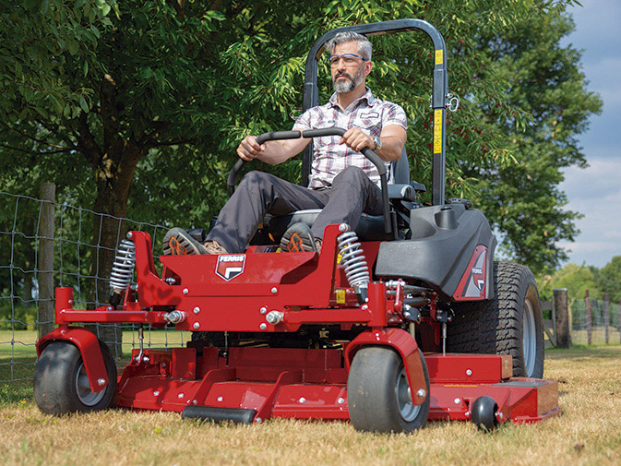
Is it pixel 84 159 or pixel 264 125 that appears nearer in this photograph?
pixel 264 125

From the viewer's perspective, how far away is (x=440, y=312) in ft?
15.0

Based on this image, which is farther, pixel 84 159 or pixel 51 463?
pixel 84 159

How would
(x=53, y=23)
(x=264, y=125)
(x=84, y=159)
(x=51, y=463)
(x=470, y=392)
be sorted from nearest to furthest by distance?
1. (x=51, y=463)
2. (x=470, y=392)
3. (x=53, y=23)
4. (x=264, y=125)
5. (x=84, y=159)

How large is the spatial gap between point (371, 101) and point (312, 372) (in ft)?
6.23

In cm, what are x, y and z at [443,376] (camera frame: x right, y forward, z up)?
(69, 400, -75)

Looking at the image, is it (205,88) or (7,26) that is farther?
(205,88)

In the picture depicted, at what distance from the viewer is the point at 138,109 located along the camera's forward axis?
8.83m

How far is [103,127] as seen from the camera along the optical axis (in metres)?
9.90

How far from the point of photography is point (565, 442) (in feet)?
10.7

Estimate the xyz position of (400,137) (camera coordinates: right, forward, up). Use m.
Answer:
(0.54, 4.59, 0.57)

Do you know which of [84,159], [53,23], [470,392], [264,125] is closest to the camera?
[470,392]

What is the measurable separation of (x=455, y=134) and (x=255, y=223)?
585cm

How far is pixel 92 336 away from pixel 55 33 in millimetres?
2856

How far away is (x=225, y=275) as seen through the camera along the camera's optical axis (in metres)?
3.80

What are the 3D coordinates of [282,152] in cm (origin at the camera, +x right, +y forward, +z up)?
(-18, 505, 53)

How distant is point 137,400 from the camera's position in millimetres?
4167

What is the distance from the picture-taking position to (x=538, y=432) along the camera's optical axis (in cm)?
353

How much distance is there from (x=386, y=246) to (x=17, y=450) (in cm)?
212

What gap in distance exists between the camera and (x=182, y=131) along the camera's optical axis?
9.02 m

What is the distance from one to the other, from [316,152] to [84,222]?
7.91 meters

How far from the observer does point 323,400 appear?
375 centimetres

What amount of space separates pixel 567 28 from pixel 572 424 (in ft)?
71.8
